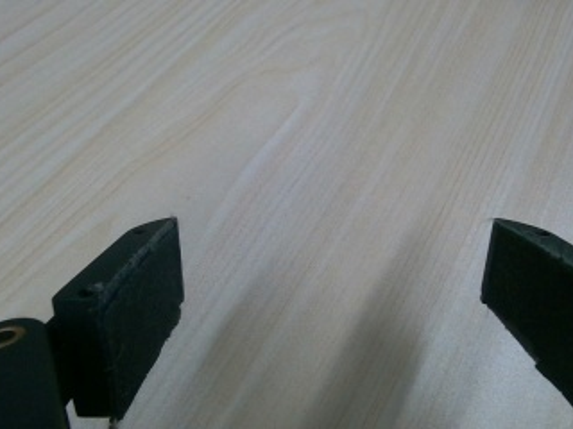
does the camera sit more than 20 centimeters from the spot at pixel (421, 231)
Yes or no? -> No.
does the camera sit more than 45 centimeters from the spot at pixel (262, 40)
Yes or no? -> No.
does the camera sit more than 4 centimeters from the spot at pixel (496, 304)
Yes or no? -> Yes.
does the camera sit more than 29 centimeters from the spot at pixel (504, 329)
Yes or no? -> No.
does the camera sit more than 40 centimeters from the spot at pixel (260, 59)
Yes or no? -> No.
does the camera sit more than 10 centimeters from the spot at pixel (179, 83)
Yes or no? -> Yes.
